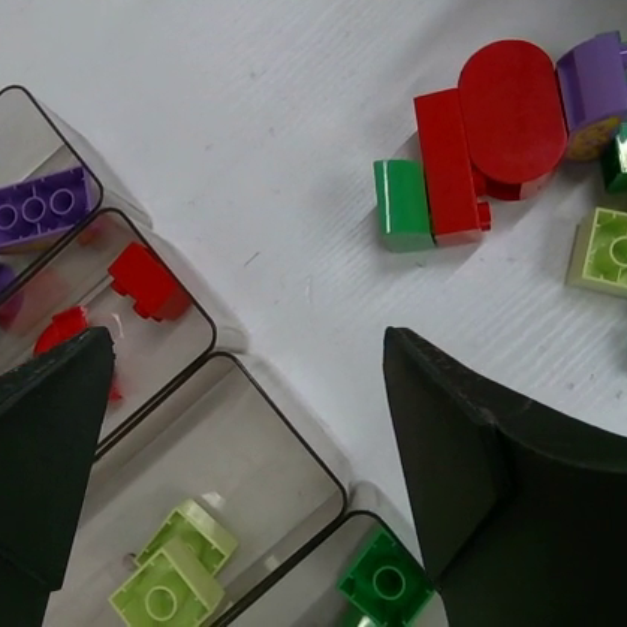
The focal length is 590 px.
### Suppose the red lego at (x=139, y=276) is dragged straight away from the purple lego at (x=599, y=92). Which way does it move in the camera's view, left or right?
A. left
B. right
A. left

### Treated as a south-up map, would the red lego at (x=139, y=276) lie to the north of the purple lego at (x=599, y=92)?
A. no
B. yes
B. yes

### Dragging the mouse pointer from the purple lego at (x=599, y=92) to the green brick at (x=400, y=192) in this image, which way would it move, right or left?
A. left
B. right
A. left

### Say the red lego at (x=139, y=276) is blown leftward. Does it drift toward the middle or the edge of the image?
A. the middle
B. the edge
B. the edge

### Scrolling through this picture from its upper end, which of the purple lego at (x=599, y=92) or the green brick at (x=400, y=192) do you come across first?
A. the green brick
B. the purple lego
B. the purple lego

